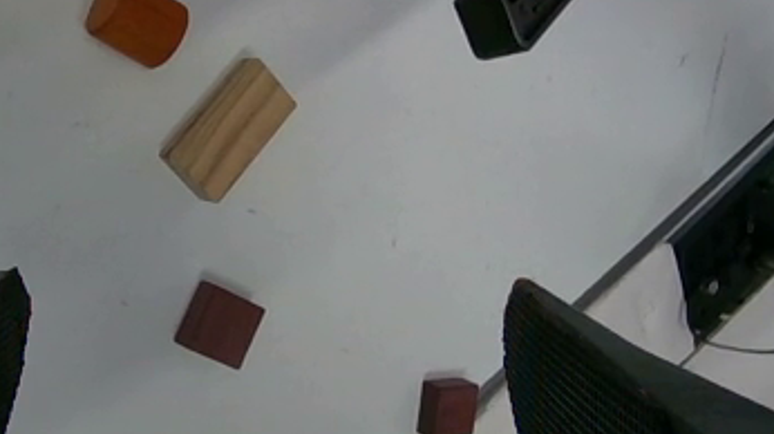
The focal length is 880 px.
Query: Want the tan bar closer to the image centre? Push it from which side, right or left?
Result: left
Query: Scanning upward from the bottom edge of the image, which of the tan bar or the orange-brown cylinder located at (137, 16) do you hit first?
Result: the tan bar
